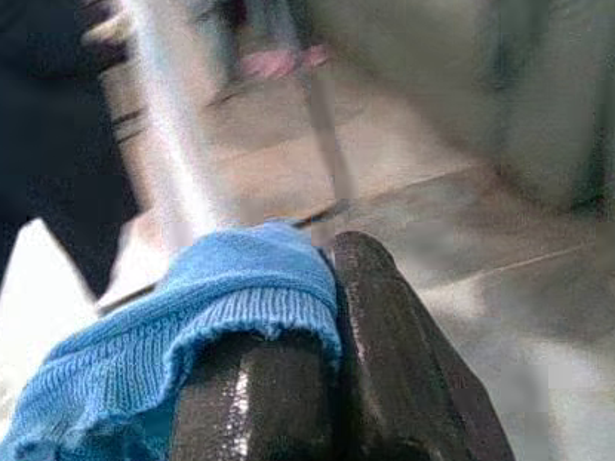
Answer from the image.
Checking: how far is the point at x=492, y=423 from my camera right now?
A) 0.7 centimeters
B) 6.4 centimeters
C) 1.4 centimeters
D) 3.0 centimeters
B)
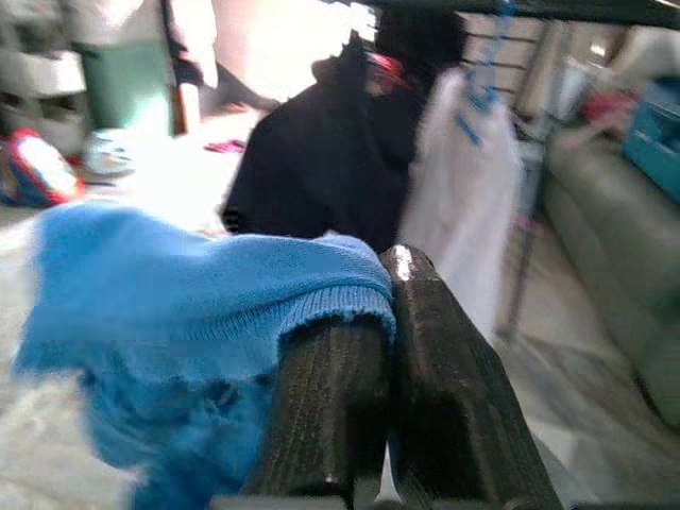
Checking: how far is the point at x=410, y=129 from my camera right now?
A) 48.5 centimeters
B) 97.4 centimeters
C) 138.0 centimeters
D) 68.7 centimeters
D)
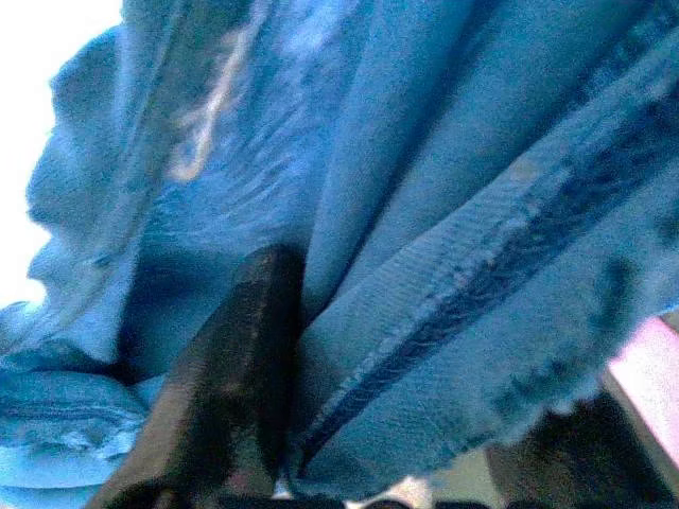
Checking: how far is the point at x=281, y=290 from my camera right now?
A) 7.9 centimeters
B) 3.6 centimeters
A)
